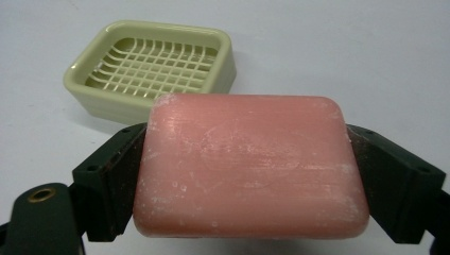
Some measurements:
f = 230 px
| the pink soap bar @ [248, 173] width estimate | 4.8 centimetres |
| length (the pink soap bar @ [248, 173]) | 7.1 centimetres |
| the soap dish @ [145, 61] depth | 19.8 centimetres |
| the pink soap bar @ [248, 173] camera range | 7.3 centimetres |
